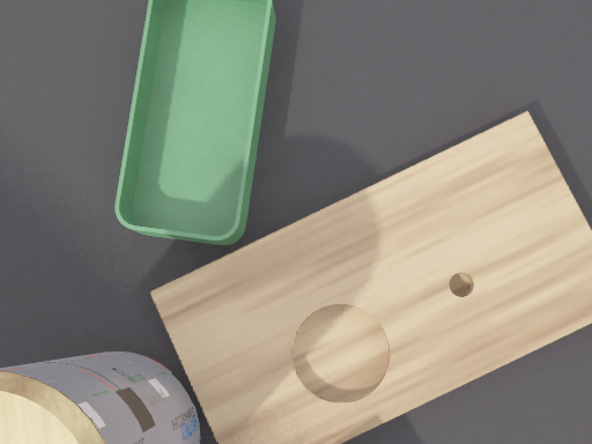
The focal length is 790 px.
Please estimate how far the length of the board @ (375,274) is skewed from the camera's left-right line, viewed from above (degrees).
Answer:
25
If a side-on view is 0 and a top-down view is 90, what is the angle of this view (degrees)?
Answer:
83
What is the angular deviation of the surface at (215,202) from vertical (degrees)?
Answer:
90
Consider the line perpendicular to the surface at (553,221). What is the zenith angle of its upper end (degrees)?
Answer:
0
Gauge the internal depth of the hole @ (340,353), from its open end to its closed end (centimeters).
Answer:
0.7
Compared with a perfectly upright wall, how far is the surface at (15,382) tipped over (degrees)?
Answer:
44
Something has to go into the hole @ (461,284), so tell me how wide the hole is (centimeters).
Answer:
0.9
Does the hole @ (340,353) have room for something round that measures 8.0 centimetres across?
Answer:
No
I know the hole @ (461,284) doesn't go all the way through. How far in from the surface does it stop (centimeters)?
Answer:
0.8
